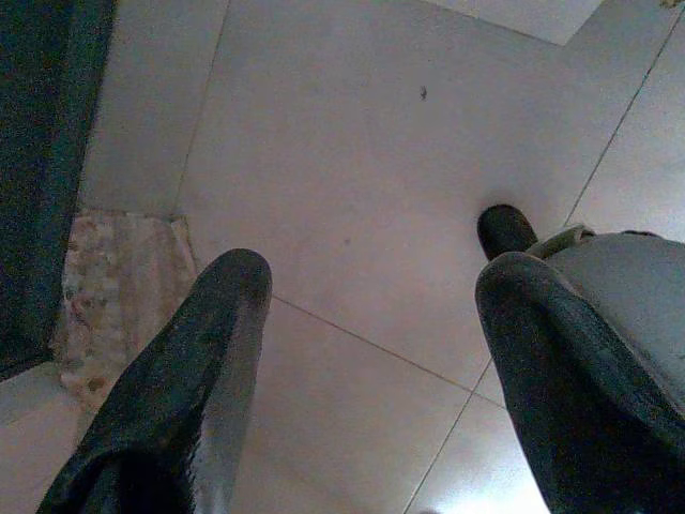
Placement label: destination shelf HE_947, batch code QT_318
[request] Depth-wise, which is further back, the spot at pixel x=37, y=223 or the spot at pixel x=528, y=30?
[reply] spot at pixel x=37, y=223
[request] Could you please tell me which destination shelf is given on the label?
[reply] The destination shelf is HE_947.
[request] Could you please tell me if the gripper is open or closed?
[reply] It is open.
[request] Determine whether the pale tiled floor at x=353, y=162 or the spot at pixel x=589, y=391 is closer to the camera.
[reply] spot at pixel x=589, y=391
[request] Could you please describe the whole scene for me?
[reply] The camera looks down at a pale tiled floor with thin dark lines between the tiles, and two dark gripper fingers reach in from the bottom of the view. On the left there is a patterned mat or cloth beside a dark upright surface. On the right, a dark rounded shape that looks like the tip of a shoe and some greyish material can be seen.
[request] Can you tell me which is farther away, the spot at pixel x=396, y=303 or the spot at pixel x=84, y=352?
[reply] spot at pixel x=84, y=352
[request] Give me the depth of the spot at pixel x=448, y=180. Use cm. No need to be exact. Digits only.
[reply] 61
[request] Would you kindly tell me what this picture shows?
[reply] It shows a downward view of a light tiled floor, with two dark gripper fingers in front and a patterned piece of fabric on the left.
